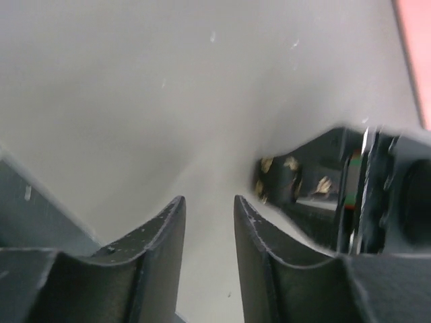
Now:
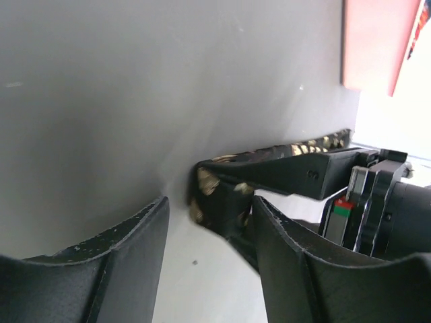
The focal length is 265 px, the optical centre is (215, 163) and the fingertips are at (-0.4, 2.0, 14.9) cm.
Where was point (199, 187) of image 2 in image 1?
[261, 168]
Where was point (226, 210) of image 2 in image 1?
[277, 182]
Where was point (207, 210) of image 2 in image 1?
[265, 185]
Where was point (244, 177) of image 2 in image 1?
[292, 154]
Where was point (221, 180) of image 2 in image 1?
[274, 159]
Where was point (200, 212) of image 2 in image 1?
[262, 186]
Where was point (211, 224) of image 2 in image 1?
[269, 194]
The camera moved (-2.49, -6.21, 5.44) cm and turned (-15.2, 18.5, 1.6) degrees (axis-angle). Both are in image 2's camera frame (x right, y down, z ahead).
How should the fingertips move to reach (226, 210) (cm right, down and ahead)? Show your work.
Match in image 1: (277, 182)
Lens distortion: small
Corrected for the turn = (277, 182) rotated by (15.2, -18.5, -1.6) degrees = (190, 110)
Parallax in y = 110 - 210 = -100 px
Pixels from centre = 110 - 163 = -53 px
Depth = (focal length * move down - pixels from centre * move ahead) / parallax = (265 * (-6.21) - (-53) * 5.44) / (-100) = (-1645.65 - (-288.32)) / (-100) = -1357.33 / (-100) = 13.6 cm
Right of the camera = (x - centre x) * depth / focal length = (226 - 215) * 13.6 / 265 = 0.6 cm
Down from the camera = (y - centre y) * depth / focal length = (210 - 163) * 13.6 / 265 = 2.4 cm
Offset = (right, down, depth) - fingertips = (0.6, 2.4, 13.6) - (-0.4, 2.0, 14.9) = (1.0, 0.4, -1.3) cm
Between the fingers? yes
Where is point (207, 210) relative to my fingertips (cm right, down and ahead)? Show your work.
Match in image 1: (265, 185)
Lens distortion: small
Corrected for the turn = (265, 185) rotated by (15.2, -18.5, -1.6) degrees = (178, 113)
Parallax in y = 113 - 210 = -97 px
Pixels from centre = 113 - 163 = -50 px
Depth = (focal length * move down - pixels from centre * move ahead) / parallax = (265 * (-6.21) - (-50) * 5.44) / (-97) = (-1645.65 - (-272)) / (-97) = -1373.65 / (-97) = 14.2 cm
Right of the camera = (x - centre x) * depth / focal length = (207 - 215) * 14.2 / 265 = -0.4 cm
Down from the camera = (y - centre y) * depth / focal length = (210 - 163) * 14.2 / 265 = 2.5 cm
Offset = (right, down, depth) - fingertips = (-0.4, 2.5, 14.2) - (-0.4, 2.0, 14.9) = (0.0, 0.5, -0.7) cm
Between the fingers? yes
